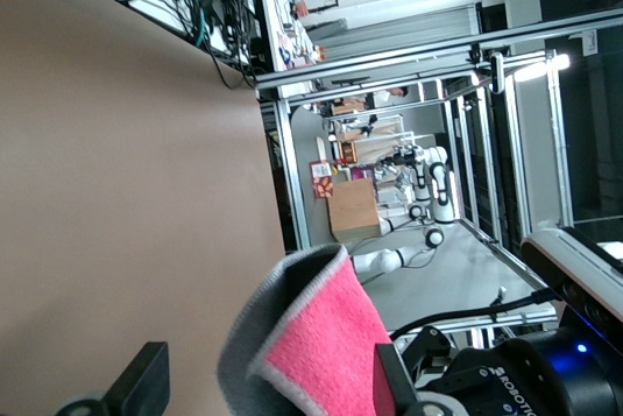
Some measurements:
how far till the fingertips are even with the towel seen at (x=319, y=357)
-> 1.3 cm.
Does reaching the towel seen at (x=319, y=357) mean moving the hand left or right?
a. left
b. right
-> b
